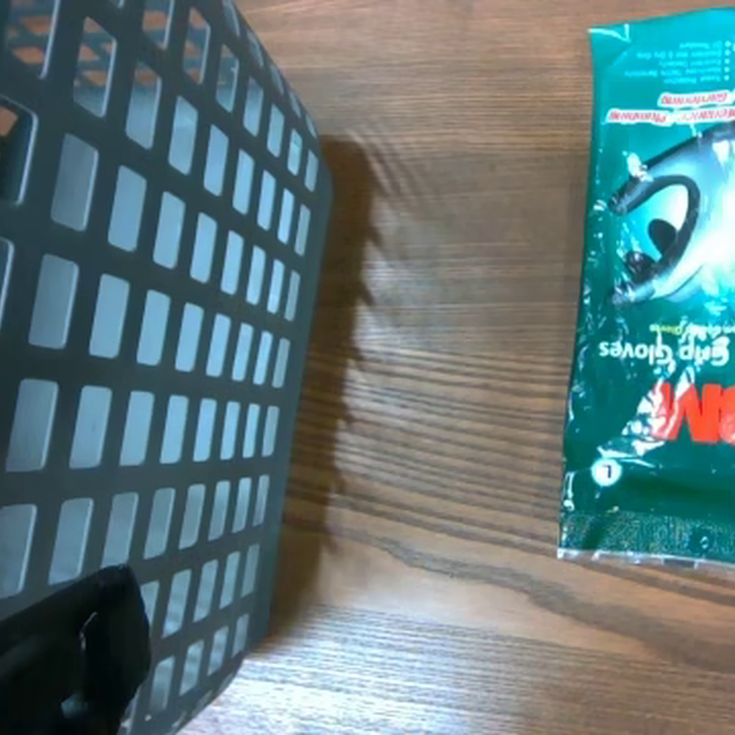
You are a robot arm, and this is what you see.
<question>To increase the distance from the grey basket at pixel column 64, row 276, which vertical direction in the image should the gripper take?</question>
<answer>down</answer>
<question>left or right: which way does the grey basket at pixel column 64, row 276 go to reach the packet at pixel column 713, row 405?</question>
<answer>right</answer>
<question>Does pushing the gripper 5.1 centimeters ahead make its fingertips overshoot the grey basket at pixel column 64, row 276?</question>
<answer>No.</answer>
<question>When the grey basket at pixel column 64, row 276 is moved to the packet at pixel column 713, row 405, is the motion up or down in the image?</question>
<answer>down</answer>
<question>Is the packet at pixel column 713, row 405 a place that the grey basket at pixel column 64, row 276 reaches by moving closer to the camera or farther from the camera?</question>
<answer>farther</answer>
